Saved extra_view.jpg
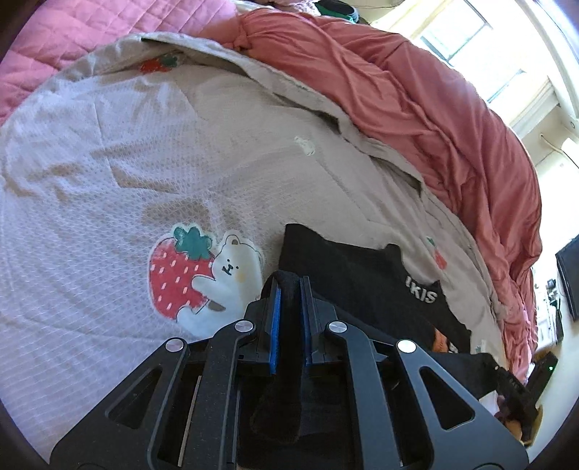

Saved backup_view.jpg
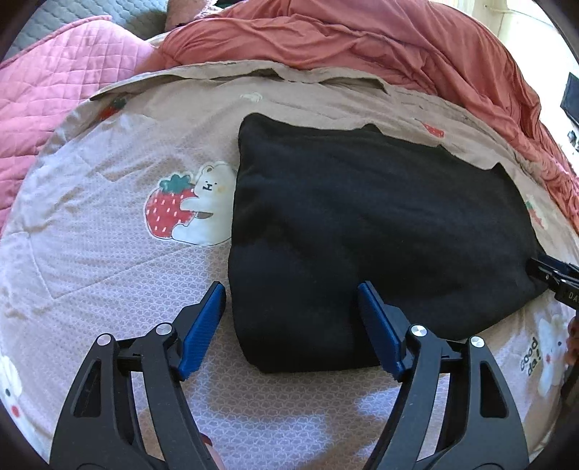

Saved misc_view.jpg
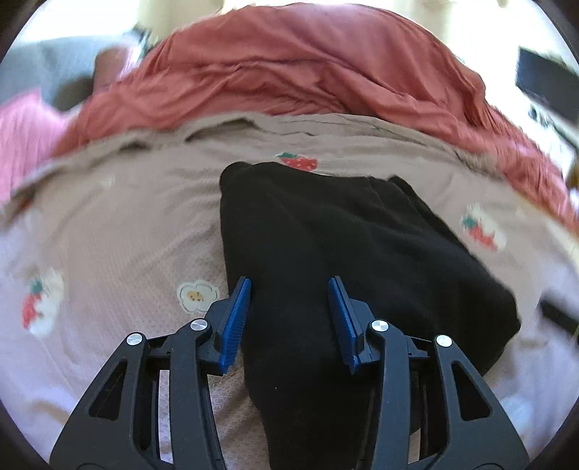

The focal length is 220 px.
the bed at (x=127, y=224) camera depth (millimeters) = 209
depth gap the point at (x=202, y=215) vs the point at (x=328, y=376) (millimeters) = 142
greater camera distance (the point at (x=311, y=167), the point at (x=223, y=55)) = point at (x=223, y=55)
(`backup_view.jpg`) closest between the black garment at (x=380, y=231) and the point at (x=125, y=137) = black garment at (x=380, y=231)
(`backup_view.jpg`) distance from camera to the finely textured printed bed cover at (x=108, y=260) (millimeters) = 124
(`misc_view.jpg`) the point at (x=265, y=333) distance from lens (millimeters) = 101
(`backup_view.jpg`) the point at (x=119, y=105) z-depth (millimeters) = 263
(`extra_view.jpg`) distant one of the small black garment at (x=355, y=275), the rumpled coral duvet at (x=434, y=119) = rumpled coral duvet
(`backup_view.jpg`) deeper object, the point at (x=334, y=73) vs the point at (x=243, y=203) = point at (x=334, y=73)
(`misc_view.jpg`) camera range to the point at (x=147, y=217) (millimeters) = 219
